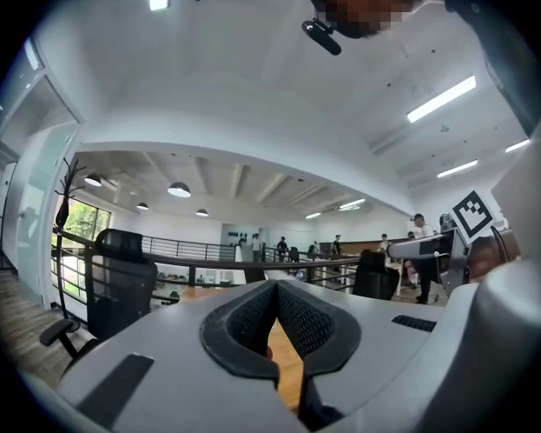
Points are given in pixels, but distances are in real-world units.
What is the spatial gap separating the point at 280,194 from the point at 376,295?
5.407m

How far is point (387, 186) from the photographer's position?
2.569 metres

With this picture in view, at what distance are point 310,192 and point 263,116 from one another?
3.888m

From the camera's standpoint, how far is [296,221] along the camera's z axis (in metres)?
6.897

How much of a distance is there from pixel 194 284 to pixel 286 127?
2.340 meters

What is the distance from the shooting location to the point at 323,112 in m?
2.134

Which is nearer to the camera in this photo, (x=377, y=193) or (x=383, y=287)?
(x=383, y=287)

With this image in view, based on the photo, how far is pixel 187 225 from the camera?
5.733 m

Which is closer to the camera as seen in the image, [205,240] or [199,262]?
[199,262]

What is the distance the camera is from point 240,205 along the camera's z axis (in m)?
6.629

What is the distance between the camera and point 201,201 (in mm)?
6057

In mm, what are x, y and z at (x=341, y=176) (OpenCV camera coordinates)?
(1168, -651, 1944)

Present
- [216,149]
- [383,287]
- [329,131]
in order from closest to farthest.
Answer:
[383,287] → [216,149] → [329,131]

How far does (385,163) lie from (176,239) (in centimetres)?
850.8

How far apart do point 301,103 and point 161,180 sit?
18.822 ft

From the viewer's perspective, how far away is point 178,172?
4.286 m

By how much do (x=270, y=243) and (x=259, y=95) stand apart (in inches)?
218.44

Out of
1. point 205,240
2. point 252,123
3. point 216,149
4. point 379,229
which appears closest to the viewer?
point 216,149

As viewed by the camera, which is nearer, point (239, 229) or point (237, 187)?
point (237, 187)

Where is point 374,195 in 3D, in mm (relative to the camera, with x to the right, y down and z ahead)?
(2108, -431, 2218)

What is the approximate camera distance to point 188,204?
19.094 ft

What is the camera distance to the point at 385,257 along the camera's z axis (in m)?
0.834

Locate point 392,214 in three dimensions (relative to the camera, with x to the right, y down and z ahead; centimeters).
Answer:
(472.5, -7.7, 399.3)
